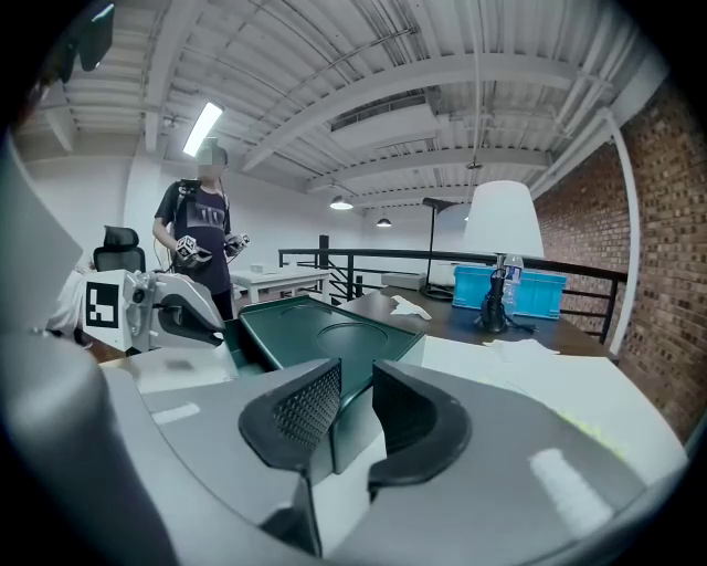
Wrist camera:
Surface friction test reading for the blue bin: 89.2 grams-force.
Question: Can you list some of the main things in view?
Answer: Person, table, dark green tray, blue bin, bottle, railing, office chair, brick wall

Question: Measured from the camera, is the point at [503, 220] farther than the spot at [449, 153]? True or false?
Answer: False.

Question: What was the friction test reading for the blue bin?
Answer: 89.2 grams-force

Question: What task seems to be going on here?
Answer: Gripping a dark green tray

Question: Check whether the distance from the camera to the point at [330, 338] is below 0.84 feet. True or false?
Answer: True.

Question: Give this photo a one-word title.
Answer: Teleoperation

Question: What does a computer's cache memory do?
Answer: It keeps frequently used data close to the processor so it can be reached faster.

